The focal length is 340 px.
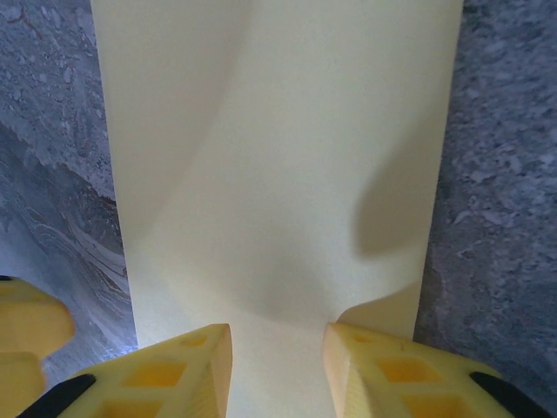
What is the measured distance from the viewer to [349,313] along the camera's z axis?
8.7 cm

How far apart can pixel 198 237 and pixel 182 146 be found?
2.8 cm

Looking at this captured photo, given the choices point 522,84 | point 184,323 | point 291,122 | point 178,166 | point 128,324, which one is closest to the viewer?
point 522,84

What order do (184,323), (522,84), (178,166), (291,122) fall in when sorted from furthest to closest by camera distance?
(184,323) > (178,166) > (291,122) > (522,84)

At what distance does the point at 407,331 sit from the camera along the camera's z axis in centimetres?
8.0

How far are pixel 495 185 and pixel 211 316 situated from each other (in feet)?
0.304

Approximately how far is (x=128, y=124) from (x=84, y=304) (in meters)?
0.102

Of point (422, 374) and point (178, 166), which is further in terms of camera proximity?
point (178, 166)

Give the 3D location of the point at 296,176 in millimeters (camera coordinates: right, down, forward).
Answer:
(4, -8, 82)

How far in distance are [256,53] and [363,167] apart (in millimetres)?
36

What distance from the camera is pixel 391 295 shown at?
0.079 m

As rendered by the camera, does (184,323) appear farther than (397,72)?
Yes

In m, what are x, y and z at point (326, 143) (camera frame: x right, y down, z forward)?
(0.011, -0.015, 0.076)

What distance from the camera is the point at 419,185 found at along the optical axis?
6.9 cm

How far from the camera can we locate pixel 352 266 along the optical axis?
82 millimetres

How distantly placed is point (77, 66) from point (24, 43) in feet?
0.100

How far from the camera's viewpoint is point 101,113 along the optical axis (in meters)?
0.112

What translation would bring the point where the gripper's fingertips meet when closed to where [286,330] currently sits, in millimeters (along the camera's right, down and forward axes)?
(1, 0, 6)

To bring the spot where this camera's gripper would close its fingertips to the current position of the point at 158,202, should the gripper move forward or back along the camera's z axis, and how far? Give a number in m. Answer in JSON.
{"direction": "forward", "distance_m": 0.018}

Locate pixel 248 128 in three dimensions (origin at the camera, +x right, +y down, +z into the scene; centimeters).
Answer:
(-0.8, -2.0, 8.5)

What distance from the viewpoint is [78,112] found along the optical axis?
4.67 inches

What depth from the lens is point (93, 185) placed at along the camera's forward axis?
12.7 centimetres

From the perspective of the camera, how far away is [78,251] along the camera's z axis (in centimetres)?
14.9

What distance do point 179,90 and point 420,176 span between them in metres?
0.066

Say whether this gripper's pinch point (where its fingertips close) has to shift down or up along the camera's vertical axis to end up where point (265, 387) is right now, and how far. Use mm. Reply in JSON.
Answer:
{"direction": "down", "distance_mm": 24}

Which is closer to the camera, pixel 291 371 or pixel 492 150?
pixel 492 150

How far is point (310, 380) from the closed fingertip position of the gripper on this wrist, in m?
0.020
